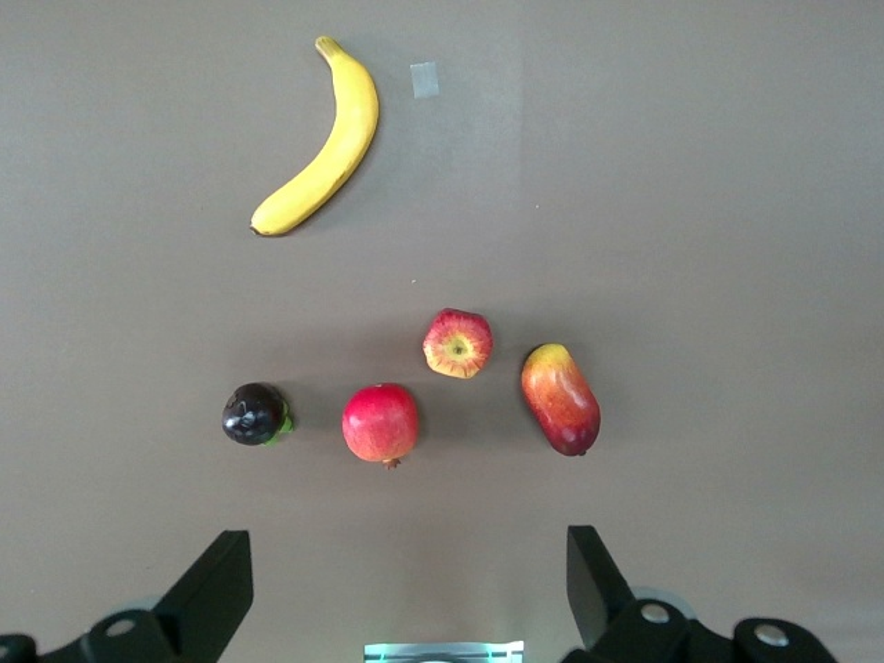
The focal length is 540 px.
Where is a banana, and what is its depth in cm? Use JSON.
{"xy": [314, 185], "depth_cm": 49.1}
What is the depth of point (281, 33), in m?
0.492
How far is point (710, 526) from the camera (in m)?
0.616
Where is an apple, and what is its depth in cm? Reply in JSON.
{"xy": [459, 341], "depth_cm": 50.2}
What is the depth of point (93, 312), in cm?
55.1
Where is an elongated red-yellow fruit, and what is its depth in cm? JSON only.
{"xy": [562, 404], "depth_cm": 52.3}
